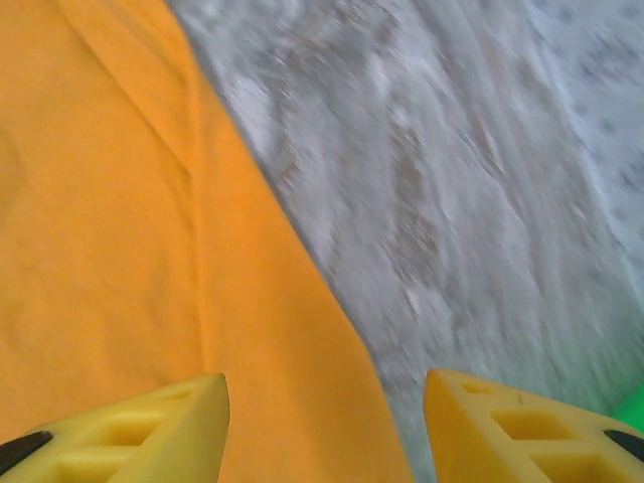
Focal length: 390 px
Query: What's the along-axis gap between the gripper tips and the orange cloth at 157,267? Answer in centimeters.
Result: 10.7
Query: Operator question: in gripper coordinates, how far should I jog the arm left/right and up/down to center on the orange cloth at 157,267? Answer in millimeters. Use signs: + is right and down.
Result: [-86, 26]
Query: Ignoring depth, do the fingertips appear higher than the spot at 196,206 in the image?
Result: no
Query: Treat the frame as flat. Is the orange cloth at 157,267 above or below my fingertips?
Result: above
